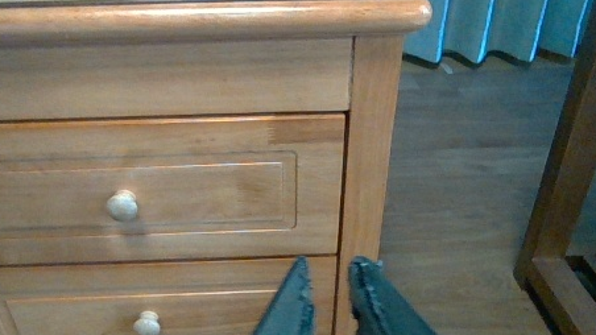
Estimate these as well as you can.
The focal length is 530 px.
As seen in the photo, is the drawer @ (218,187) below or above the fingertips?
Above
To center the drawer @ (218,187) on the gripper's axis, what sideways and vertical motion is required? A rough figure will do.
6 cm left; 18 cm down
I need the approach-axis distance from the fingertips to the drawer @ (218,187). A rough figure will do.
29 cm
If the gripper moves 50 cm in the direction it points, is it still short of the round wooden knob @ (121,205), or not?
No
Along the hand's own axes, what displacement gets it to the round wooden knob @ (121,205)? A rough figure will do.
13 cm left; 18 cm down; 27 cm forward
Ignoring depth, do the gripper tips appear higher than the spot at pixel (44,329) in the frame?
Yes
